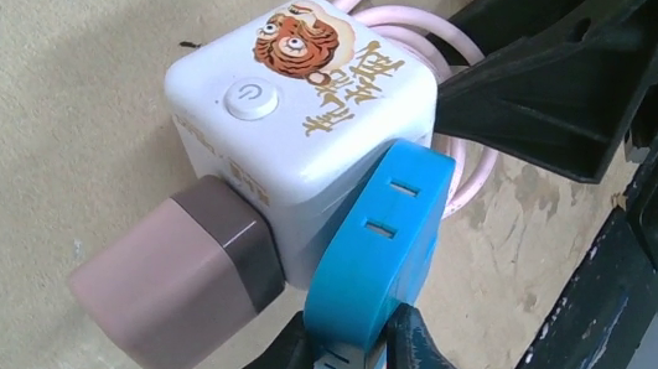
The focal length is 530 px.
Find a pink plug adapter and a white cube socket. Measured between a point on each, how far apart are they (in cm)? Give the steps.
Pink plug adapter: pixel (184, 280), depth ~ 12.1 cm
White cube socket: pixel (300, 93), depth ~ 13.3 cm
Difference across the image ~ 5.2 cm
Depth difference = 13.3 - 12.1 = 1.2 cm
Distance = sqrt(difference across the image**2 + depth difference**2) = sqrt(5.2**2 + 1.2**2) = 5.3 cm
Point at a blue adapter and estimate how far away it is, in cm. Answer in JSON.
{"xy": [373, 268], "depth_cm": 11.8}
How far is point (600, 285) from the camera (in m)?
0.381
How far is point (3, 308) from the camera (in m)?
0.162
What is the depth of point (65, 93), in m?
0.164
